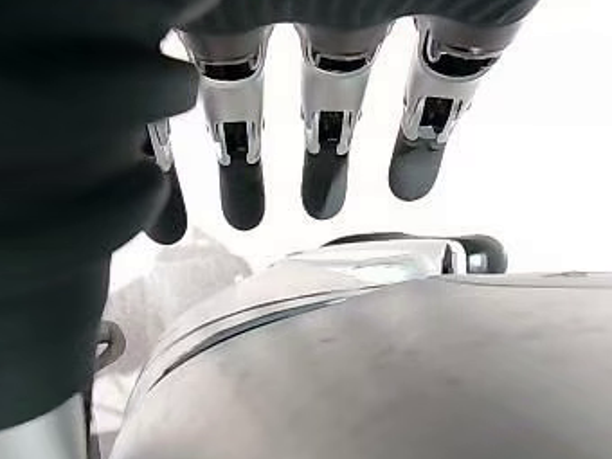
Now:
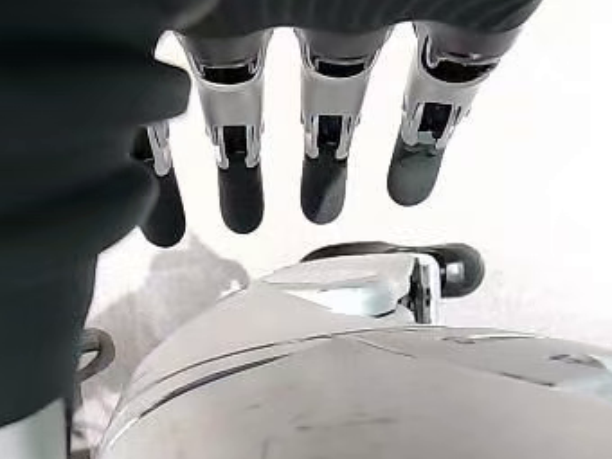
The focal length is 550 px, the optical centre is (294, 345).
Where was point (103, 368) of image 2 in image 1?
[114, 359]
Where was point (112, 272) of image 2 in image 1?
[122, 271]
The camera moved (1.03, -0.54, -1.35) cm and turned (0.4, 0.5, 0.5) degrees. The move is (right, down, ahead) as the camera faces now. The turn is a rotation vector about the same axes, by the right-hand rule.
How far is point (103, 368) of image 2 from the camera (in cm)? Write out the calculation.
Same point in image 1: (114, 359)
Lens distortion: small
With the camera's turn undone = (114, 359) rotated by (-0.4, -0.5, -0.5) degrees = (109, 364)
Disparity in x = 109 - 103 = 6 px, too small to triangulate
Depth by eye: about 76.3 cm
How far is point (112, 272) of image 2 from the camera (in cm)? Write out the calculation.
Same point in image 1: (122, 271)
Lens distortion: small
With the camera's turn undone = (122, 271) rotated by (-0.4, -0.5, -0.5) degrees = (116, 276)
Disparity in x = 116 - 112 = 4 px, too small to triangulate
Depth by eye: about 74.0 cm
